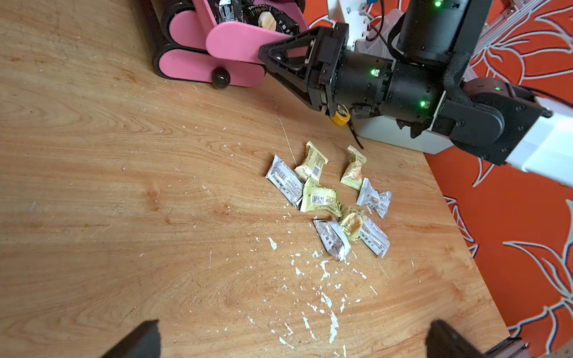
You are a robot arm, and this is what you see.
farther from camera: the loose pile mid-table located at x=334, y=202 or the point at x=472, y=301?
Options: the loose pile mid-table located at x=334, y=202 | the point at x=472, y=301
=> the point at x=472, y=301
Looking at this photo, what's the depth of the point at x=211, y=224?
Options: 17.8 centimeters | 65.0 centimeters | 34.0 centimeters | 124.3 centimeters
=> 34.0 centimeters
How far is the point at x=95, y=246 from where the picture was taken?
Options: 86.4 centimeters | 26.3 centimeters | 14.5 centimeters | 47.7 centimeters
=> 26.3 centimeters
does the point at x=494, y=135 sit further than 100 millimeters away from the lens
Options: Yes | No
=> Yes
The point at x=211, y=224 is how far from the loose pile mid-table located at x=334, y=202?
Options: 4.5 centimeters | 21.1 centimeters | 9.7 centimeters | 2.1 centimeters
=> 21.1 centimeters
